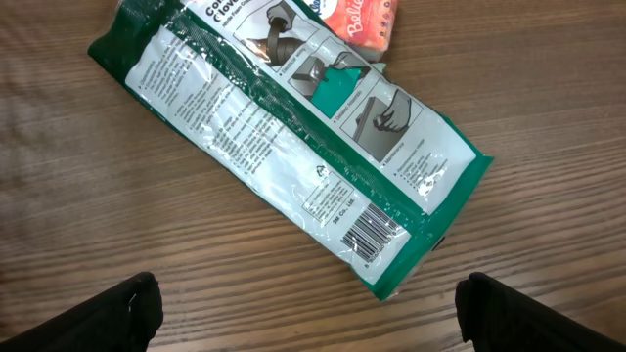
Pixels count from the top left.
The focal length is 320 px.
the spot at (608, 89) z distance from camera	0.307 meters
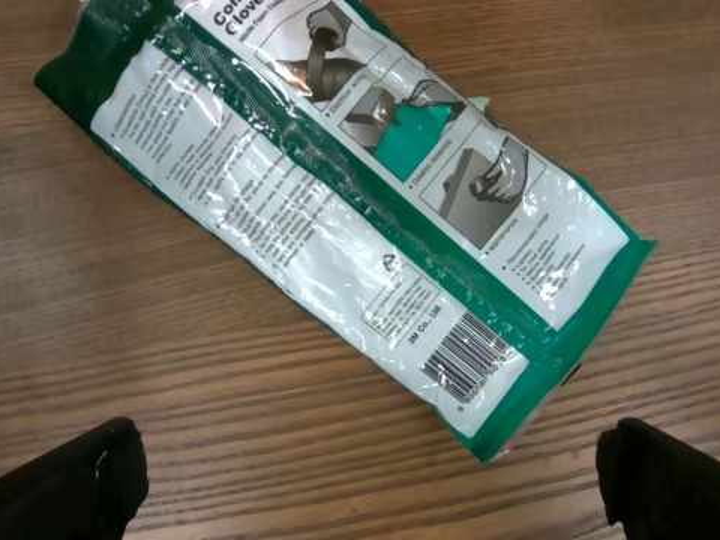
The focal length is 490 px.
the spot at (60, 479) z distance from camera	0.074 meters
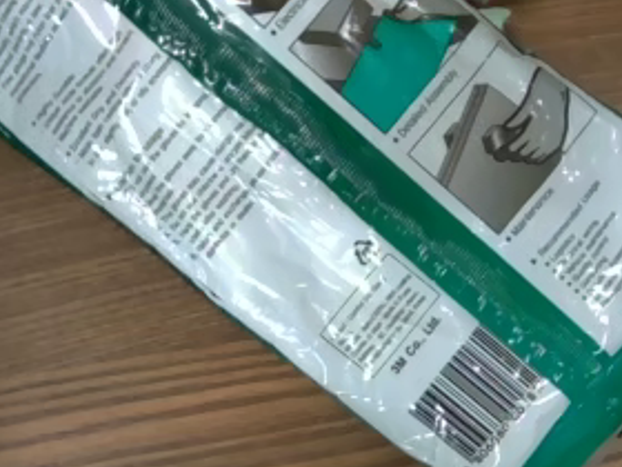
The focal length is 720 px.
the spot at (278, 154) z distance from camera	0.220 meters
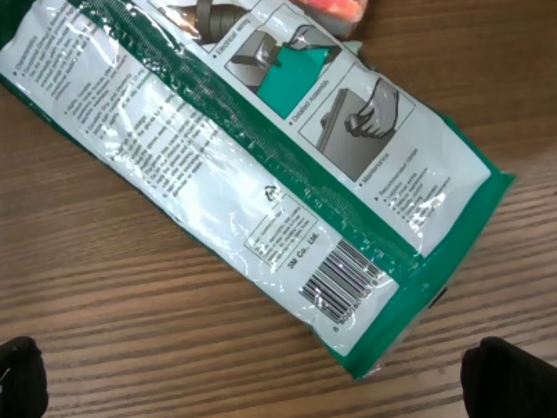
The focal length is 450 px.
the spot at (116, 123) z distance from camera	0.216 meters
